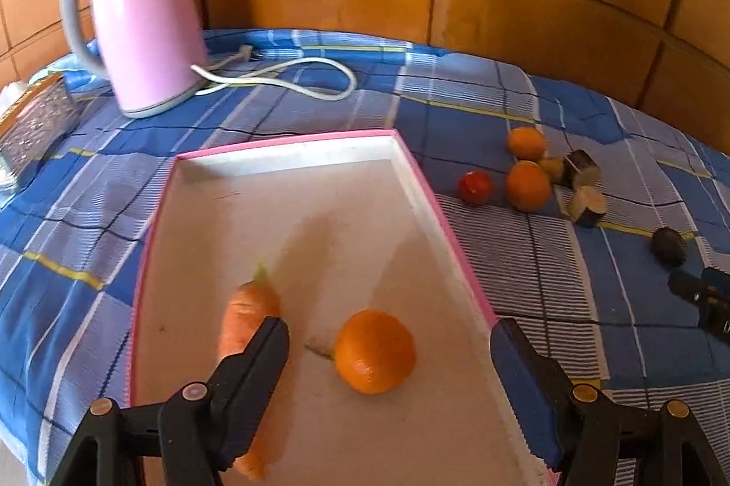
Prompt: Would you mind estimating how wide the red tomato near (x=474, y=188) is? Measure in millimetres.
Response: Somewhere near 28 mm.

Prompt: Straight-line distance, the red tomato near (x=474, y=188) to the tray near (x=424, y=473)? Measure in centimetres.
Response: About 20.3 cm.

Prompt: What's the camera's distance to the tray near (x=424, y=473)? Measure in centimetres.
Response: Close to 13.8 cm.

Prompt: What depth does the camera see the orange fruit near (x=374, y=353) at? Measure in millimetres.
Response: Maybe 148 mm.

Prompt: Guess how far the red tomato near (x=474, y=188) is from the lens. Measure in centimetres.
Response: It's about 26.5 cm away.

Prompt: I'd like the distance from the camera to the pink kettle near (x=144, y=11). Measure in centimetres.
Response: Its depth is about 26.8 cm.

